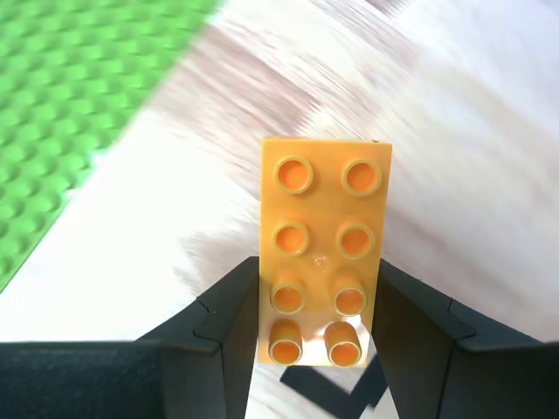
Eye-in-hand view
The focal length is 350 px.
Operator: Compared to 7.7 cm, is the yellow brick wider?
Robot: No.
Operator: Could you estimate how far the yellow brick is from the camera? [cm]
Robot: Roughly 9 cm.
